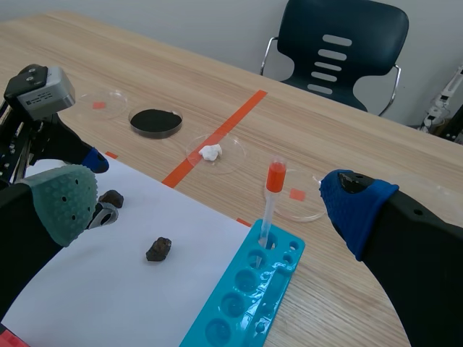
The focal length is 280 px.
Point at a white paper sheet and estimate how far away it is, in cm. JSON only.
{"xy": [98, 296], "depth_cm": 27.8}
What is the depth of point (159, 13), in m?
1.299
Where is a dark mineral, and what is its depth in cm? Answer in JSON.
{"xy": [158, 252], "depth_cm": 30.1}
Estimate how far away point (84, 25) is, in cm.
72.7
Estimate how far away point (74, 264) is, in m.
0.297
